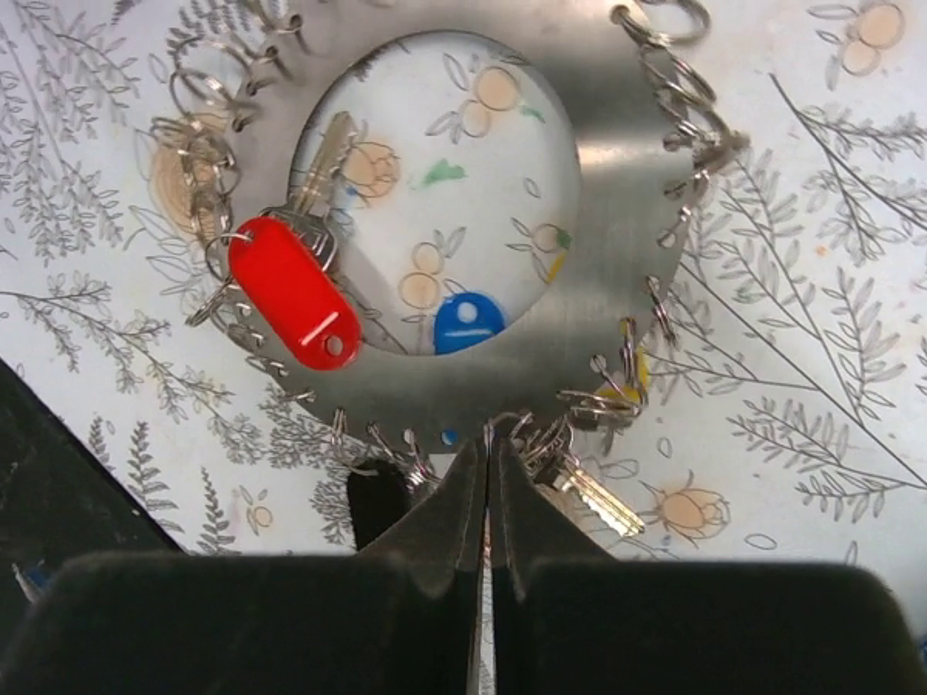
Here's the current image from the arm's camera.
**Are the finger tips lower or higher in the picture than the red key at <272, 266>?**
The finger tips are lower in the picture.

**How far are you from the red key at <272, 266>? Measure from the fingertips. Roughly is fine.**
About 8 centimeters straight-line.

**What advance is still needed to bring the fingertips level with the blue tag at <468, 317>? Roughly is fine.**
I'd say 5 centimeters.

